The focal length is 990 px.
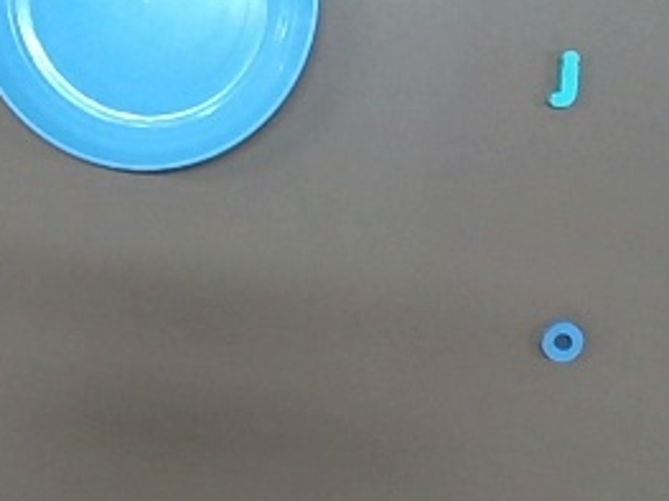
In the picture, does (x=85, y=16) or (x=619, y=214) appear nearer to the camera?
(x=85, y=16)

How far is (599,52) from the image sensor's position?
58.8cm

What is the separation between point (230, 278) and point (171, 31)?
15.1cm

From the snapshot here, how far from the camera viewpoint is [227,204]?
1.940 ft

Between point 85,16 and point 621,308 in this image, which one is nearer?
point 85,16

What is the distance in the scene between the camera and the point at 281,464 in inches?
24.45

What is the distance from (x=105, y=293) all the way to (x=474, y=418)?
24.1 centimetres

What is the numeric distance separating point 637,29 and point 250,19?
227mm

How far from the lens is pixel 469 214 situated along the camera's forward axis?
60.1cm

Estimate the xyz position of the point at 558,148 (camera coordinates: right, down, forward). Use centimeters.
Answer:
(13.3, -6.1, 59.7)

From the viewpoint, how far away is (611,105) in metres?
0.59

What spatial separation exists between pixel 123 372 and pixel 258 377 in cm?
8.4

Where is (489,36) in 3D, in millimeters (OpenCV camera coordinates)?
(90, -126, 583)

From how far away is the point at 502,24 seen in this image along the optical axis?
582 mm

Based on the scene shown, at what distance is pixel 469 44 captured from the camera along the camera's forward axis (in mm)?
583

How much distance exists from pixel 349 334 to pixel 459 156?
12.7cm

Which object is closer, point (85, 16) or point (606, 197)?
point (85, 16)

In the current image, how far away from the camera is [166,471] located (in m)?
0.62

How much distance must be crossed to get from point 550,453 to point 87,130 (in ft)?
1.14

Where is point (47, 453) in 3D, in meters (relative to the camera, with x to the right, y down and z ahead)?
(-0.182, 0.128, 0.612)

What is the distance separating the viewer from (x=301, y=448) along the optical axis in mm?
620
